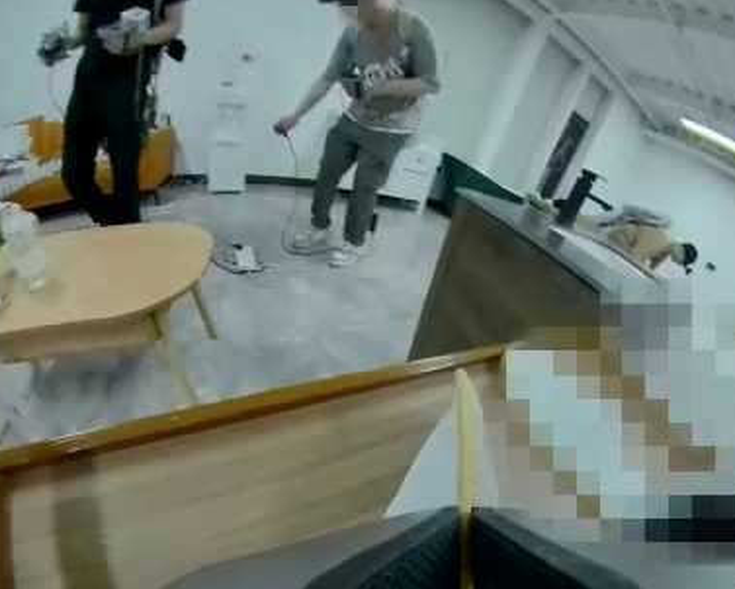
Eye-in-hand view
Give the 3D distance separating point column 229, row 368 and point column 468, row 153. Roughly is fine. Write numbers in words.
Eleven feet
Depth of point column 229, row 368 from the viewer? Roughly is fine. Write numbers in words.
Three feet
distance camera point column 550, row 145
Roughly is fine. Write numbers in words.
Eleven feet
